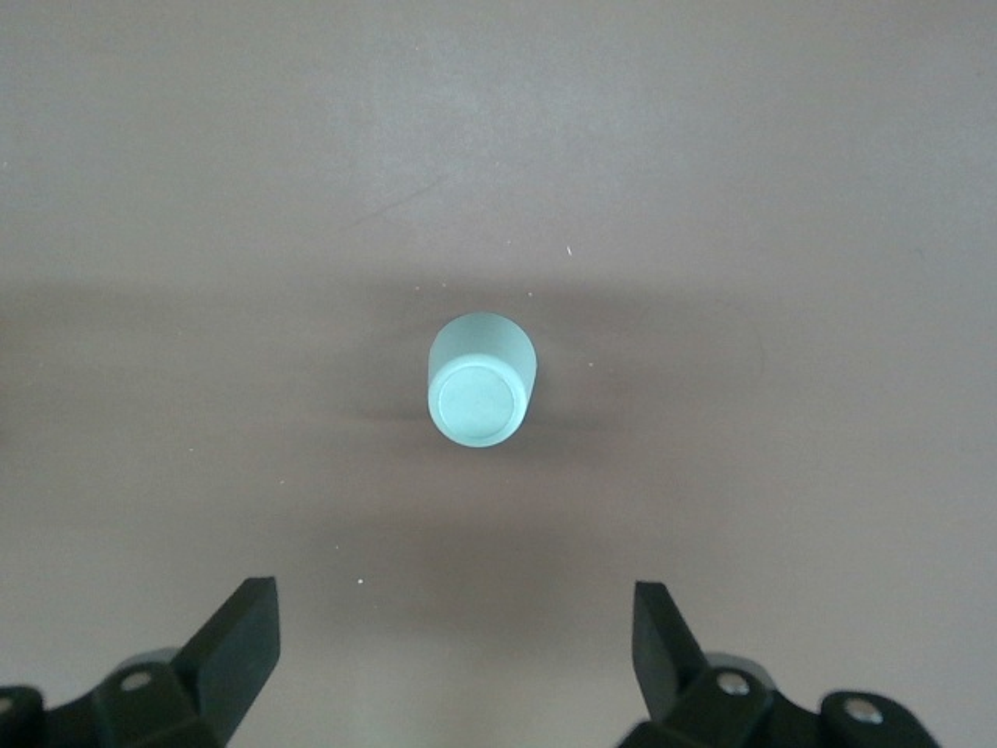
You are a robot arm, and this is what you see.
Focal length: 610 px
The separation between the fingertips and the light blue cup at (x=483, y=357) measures 18.8 centimeters.
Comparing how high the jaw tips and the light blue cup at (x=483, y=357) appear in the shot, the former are lower.
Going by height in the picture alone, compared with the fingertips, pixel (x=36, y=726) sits lower.
